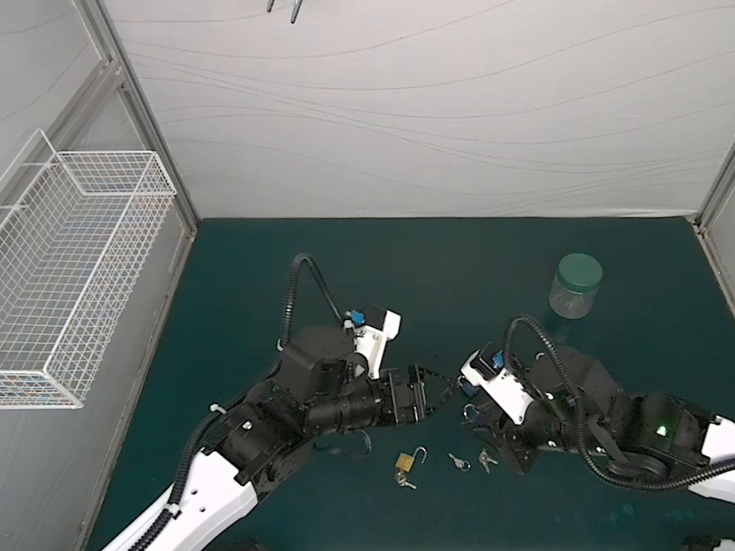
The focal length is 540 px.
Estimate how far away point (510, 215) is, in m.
1.257
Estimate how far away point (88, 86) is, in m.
0.888
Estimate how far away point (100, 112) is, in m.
0.876
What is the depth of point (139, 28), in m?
0.920
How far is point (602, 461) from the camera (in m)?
0.529
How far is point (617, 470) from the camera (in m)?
0.527
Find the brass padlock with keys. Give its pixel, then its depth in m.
(404, 463), 0.875 m
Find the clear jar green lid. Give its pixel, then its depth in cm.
(572, 293), 102.7 cm
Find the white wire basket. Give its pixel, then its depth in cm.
(26, 303), 69.8 cm
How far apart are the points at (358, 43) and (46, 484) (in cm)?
84.7
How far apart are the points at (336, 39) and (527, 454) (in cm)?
73.3
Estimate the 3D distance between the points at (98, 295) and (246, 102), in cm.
52.3
